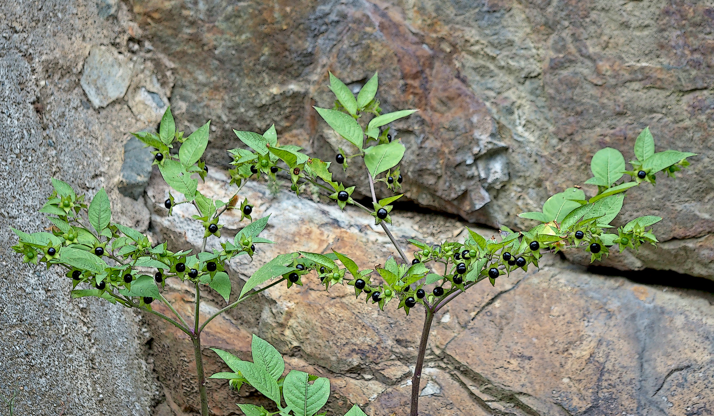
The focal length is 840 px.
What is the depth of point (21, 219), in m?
1.207
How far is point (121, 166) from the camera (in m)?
1.374
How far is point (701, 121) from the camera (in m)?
1.248
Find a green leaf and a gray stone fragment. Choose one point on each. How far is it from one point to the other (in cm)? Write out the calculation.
Green leaf: at (270, 271), depth ~ 103.5 cm
Gray stone fragment: at (106, 76), depth ~ 137.6 cm
Gap in the image plane ~ 42.2 cm
Depth gap = 137.6 - 103.5 = 34.1 cm
Total distance = sqrt(gap in the image plane**2 + depth gap**2) = sqrt(42.2**2 + 34.1**2) = 54.3 cm
